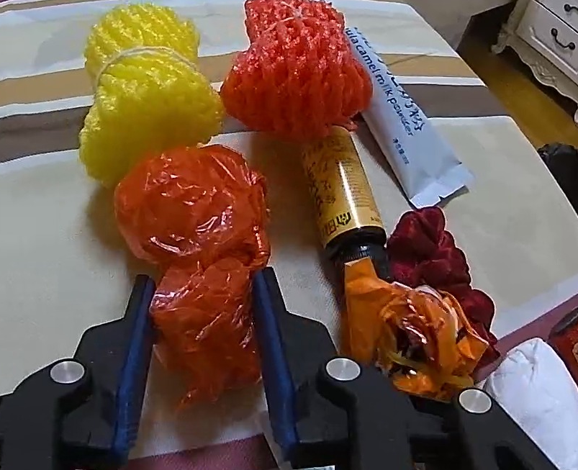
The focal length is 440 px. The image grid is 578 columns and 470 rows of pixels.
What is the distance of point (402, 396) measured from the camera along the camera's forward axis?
8.0 cm

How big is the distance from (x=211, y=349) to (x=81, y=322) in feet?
0.168

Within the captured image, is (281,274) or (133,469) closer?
(133,469)

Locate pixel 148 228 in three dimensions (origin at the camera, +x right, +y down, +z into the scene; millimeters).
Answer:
(-39, -1, 118)

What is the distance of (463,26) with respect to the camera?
4.460ft

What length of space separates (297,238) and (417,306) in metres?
0.060

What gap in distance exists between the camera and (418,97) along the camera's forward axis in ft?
0.800

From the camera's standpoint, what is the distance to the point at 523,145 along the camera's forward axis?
0.831ft

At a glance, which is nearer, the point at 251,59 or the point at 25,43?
the point at 251,59

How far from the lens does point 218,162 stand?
13.0 cm

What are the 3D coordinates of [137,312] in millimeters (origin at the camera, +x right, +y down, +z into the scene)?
(-35, 19, 100)

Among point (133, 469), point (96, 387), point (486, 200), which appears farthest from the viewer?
point (486, 200)

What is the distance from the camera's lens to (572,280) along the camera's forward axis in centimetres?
20.1

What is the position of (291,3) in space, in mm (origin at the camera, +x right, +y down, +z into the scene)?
(4, -88, 153)

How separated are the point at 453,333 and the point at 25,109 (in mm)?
195

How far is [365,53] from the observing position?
0.639 ft

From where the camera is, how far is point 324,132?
16.4 cm

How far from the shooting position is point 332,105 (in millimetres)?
152

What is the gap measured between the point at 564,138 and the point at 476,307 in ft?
5.711

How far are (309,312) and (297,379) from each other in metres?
0.070

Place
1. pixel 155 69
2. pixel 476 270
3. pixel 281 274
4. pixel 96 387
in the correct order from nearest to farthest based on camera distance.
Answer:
pixel 96 387, pixel 155 69, pixel 281 274, pixel 476 270

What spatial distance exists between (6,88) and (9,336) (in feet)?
0.422

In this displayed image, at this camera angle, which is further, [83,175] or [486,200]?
[486,200]
